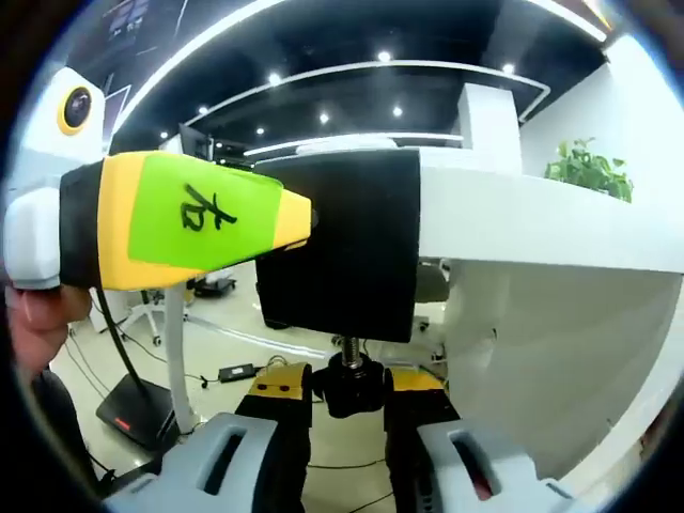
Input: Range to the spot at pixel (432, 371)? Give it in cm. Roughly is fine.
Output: 92 centimeters
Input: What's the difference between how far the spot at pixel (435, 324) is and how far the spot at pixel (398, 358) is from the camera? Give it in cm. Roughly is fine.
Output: 31 centimeters
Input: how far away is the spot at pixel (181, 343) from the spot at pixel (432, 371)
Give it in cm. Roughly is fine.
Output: 102 centimeters
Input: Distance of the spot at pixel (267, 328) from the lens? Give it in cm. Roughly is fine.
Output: 131 centimeters
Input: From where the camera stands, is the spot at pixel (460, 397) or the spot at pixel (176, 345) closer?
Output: the spot at pixel (176, 345)
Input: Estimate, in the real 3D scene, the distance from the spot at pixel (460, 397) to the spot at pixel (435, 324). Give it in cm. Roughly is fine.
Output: 74 centimeters
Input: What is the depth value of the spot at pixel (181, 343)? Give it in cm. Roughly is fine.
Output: 47 centimeters
